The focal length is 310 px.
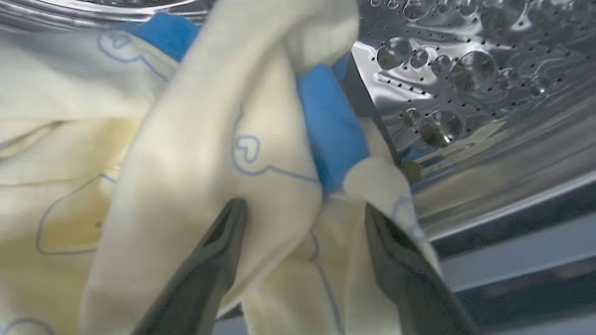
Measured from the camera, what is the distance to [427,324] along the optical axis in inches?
3.10

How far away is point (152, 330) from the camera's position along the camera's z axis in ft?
0.251

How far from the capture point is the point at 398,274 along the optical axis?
0.096 m

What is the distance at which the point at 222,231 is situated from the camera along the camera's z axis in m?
0.113

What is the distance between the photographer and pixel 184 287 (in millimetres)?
89

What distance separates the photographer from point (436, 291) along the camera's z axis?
83 millimetres
